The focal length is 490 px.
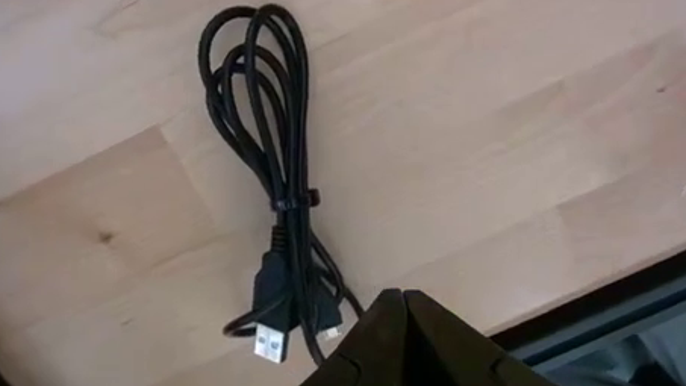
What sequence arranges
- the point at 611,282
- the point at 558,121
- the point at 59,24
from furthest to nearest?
the point at 611,282 → the point at 558,121 → the point at 59,24

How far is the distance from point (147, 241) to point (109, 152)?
3.5 centimetres

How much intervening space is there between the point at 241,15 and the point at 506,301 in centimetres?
15.6

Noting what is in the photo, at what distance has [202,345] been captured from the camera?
0.200 m

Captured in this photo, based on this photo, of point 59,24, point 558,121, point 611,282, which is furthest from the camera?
point 611,282

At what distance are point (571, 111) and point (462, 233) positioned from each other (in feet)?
0.204

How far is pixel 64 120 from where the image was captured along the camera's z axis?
168mm

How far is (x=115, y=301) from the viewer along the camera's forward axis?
0.189m

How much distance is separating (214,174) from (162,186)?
0.063ft

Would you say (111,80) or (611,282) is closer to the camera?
(111,80)

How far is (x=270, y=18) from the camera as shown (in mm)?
162

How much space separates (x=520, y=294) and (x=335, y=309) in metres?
0.085

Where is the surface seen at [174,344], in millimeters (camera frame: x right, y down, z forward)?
(-69, 62, 198)

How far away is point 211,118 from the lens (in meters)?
0.162

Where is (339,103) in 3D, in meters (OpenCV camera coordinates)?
(-0.001, -0.032, 0.178)

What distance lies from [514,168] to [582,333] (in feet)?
0.285

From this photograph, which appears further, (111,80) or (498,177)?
(498,177)

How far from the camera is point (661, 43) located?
185 millimetres

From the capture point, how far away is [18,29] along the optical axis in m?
0.159

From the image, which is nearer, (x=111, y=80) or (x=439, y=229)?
(x=111, y=80)

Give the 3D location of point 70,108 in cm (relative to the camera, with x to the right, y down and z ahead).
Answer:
(-9.2, -2.9, 16.7)

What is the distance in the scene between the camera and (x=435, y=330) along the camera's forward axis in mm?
80

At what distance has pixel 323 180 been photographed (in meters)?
0.185
